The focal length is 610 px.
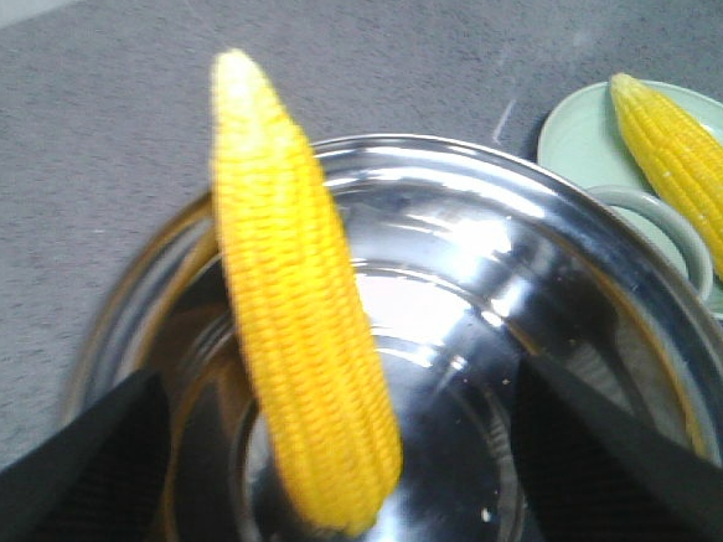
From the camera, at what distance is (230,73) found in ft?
0.616

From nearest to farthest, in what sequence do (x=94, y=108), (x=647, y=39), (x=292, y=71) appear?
1. (x=94, y=108)
2. (x=292, y=71)
3. (x=647, y=39)

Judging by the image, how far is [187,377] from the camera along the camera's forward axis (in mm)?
250

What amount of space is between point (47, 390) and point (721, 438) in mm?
312

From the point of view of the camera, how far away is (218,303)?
244 millimetres

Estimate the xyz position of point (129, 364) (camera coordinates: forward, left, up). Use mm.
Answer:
(209, 79, -32)

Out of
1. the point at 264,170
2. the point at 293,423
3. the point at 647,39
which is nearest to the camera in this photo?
the point at 264,170

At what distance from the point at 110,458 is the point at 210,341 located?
0.158m

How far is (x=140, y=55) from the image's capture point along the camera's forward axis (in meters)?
0.443

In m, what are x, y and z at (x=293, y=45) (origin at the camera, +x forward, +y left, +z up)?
(0.463, 0.052, 0.172)

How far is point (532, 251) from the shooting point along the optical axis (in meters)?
0.273

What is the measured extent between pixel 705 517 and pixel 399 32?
469 millimetres

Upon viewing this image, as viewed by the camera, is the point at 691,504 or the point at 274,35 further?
the point at 274,35

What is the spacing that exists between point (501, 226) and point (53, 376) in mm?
248

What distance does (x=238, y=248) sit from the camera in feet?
0.665

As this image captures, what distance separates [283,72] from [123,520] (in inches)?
15.57

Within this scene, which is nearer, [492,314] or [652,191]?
[492,314]

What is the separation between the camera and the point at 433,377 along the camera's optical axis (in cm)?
31.8

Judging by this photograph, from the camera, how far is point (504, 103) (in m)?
0.462

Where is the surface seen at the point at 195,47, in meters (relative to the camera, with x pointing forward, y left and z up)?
(0.450, 0.124, 0.167)

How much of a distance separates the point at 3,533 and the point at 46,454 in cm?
2.1

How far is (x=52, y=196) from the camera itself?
1.248ft

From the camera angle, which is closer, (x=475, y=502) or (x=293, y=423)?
(x=293, y=423)
